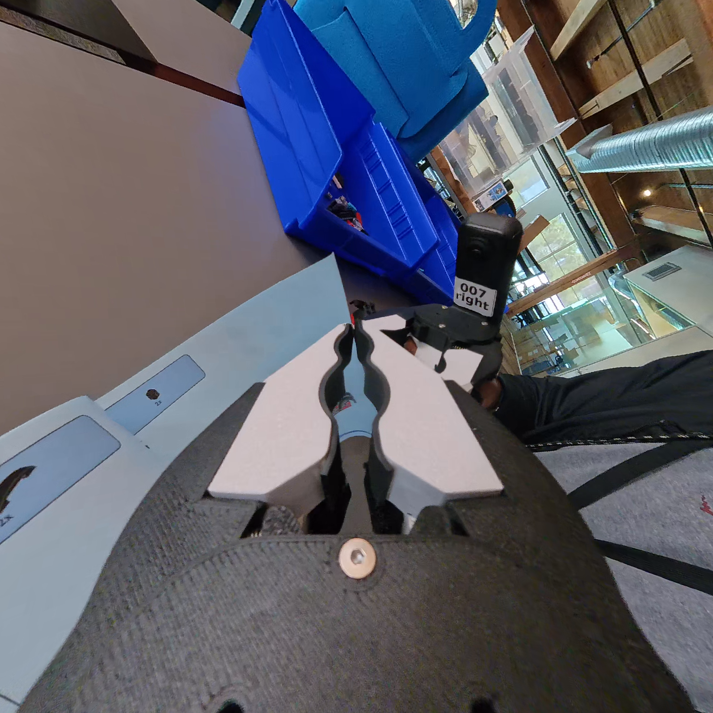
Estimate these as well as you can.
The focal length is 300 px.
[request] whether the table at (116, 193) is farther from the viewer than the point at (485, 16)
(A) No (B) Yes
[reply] A
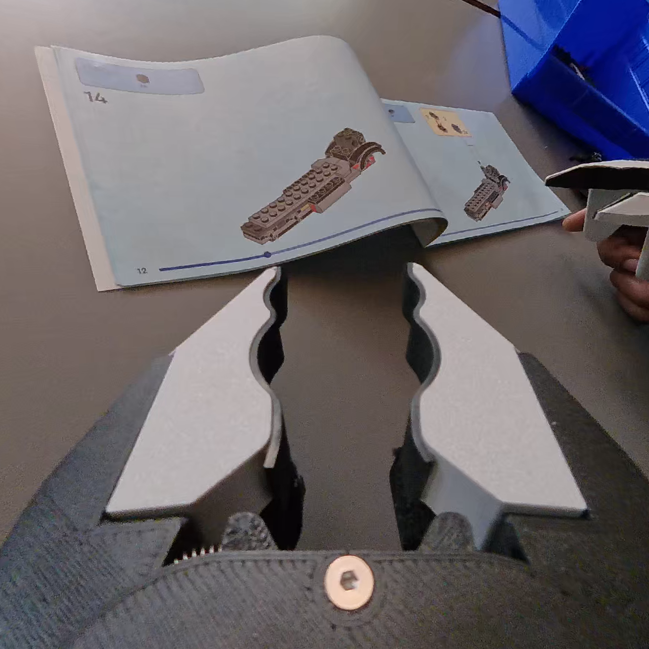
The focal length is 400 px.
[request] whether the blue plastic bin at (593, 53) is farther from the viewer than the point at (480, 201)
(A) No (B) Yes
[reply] B
